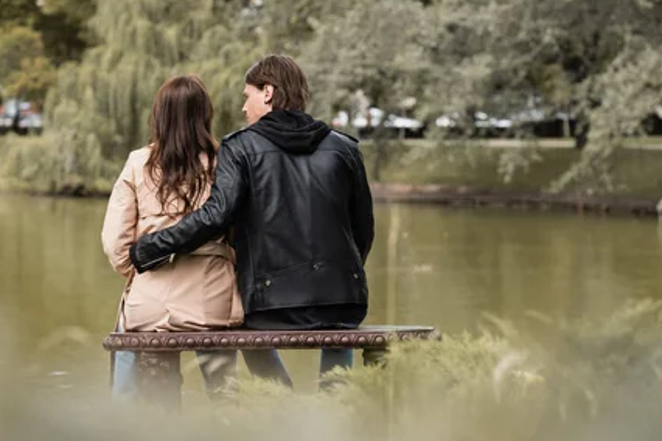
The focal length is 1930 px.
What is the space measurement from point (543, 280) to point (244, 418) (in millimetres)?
16243

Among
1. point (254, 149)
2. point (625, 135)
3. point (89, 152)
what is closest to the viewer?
point (254, 149)

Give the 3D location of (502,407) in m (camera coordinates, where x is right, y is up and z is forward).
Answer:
(0.51, -0.55, 5.69)

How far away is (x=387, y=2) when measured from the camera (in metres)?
37.2

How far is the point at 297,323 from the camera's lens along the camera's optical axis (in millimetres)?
7531

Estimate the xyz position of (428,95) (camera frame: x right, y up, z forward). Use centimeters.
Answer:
(184, 237, 3644)

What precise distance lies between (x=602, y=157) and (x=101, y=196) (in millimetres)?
12658

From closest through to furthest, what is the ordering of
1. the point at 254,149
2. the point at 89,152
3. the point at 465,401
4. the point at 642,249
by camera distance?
the point at 465,401 → the point at 254,149 → the point at 642,249 → the point at 89,152

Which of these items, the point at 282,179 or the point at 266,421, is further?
the point at 282,179

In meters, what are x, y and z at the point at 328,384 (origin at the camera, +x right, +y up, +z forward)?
(-0.01, -0.60, 7.01)

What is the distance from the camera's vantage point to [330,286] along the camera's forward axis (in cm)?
762

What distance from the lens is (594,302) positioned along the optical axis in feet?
63.6

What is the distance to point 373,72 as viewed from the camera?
1465 inches

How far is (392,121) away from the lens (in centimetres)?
4258

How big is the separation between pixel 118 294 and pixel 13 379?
14.6 m

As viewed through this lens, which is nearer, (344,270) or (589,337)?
(589,337)

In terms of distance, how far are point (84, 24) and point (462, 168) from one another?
1257 centimetres

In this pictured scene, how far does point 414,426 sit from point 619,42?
102 feet

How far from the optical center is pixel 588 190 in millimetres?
35896

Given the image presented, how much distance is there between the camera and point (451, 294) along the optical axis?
20397 millimetres

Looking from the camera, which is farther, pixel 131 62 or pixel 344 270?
pixel 131 62

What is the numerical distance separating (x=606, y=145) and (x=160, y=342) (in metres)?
27.3

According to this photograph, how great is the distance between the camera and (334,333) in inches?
289
